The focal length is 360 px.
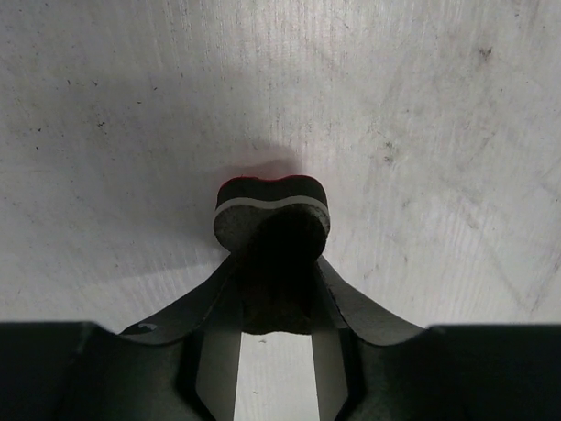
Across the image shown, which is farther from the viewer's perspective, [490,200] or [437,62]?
[490,200]

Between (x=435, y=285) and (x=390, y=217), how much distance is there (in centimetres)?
6.5

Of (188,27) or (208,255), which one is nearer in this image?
(188,27)

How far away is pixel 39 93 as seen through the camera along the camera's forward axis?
0.105 meters

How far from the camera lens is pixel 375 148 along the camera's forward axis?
144mm

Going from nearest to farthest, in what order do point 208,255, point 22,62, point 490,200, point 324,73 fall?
1. point 22,62
2. point 324,73
3. point 208,255
4. point 490,200

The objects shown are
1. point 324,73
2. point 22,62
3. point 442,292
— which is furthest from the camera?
point 442,292

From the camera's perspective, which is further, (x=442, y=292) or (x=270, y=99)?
(x=442, y=292)

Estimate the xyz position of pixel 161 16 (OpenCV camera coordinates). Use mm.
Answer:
(-34, -55, 103)

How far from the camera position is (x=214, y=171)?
0.434 ft

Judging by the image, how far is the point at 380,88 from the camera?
13.2cm

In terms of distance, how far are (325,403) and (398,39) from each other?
4.59 inches

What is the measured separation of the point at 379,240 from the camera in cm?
17.2

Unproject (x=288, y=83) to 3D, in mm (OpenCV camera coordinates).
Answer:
(3, -43, 122)

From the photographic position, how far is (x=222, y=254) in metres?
0.153

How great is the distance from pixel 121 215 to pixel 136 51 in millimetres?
57

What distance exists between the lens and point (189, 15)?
10.5 centimetres

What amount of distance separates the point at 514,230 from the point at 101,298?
0.210 meters

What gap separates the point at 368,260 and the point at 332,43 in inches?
4.00

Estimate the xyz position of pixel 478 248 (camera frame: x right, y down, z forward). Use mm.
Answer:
(108, 21, 194)

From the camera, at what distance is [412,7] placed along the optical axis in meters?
0.119

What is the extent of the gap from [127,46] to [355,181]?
95 mm

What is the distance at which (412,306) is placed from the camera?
0.206 m
